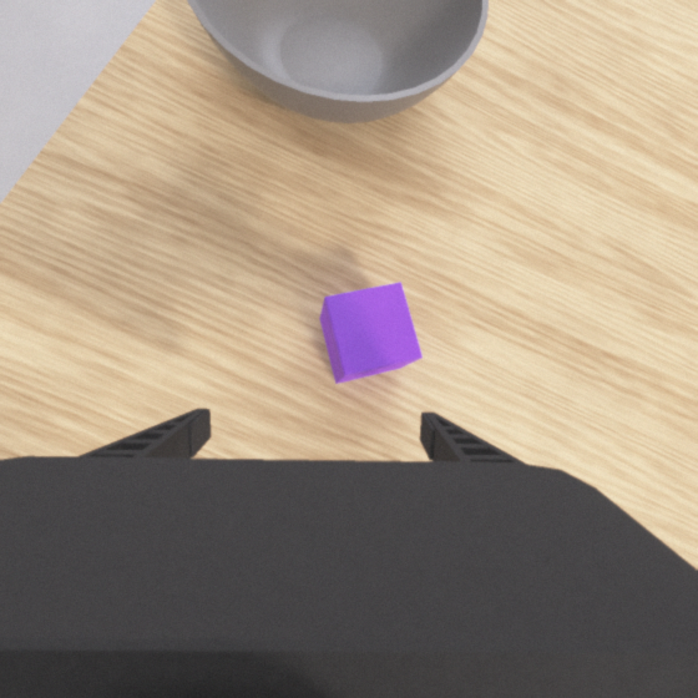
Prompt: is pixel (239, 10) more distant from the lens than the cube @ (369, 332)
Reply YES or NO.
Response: YES

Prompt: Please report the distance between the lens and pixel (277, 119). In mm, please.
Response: about 187mm

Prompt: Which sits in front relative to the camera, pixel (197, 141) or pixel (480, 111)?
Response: pixel (197, 141)

